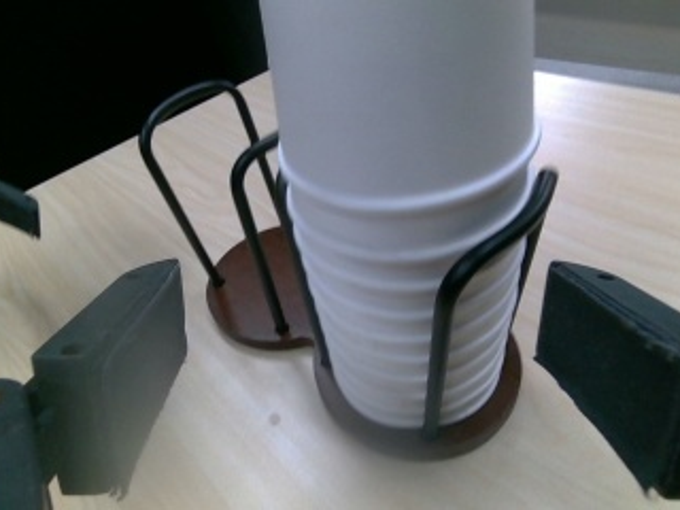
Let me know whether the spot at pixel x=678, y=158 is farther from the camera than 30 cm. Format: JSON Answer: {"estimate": true}
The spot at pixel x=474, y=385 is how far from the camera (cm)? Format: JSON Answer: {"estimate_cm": 20.3}
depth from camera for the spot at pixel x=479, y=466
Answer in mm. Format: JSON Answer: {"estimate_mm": 212}
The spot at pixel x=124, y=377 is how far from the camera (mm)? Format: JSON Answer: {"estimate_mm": 68}
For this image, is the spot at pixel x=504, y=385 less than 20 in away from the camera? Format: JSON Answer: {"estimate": true}
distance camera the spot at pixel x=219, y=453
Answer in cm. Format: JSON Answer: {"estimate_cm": 23.3}
